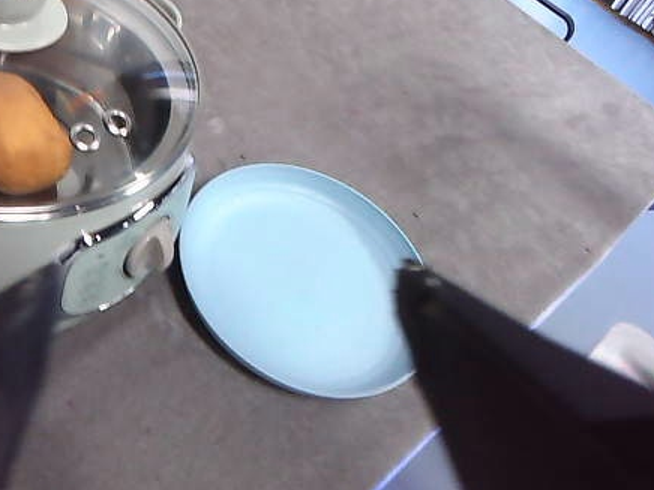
(1) If the orange-brown potato were moved to the opposite side of the gripper, would it then be to the left of the gripper from the camera's view?
Solution: no
(2) Swiping the orange-brown potato toward the gripper: right or left, from the camera's view?
Solution: right
